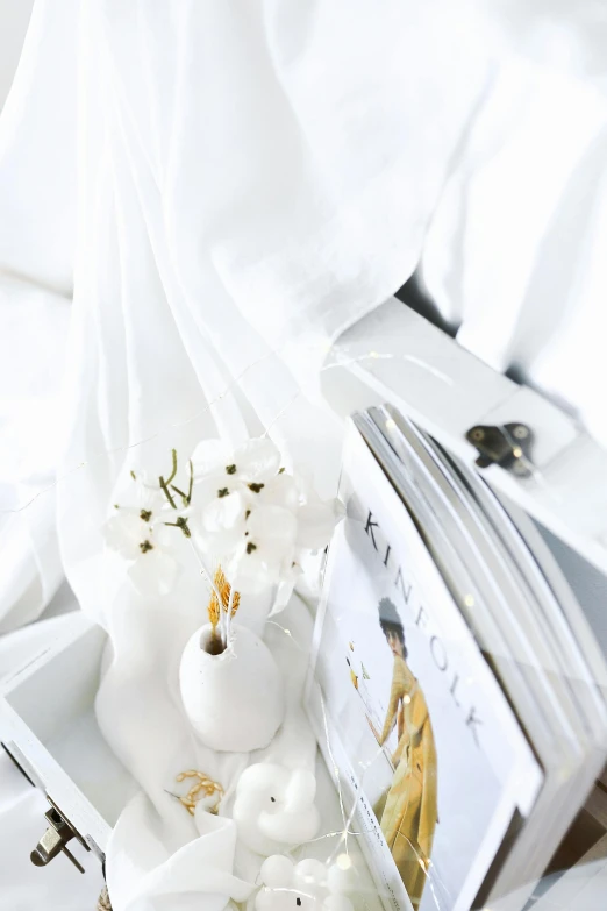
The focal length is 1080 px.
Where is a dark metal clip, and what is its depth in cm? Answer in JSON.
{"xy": [56, 840], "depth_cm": 63.6}
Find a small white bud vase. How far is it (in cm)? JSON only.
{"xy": [231, 690], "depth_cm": 57.4}
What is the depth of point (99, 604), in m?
0.658
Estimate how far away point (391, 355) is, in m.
0.484
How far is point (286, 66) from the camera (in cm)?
46.9
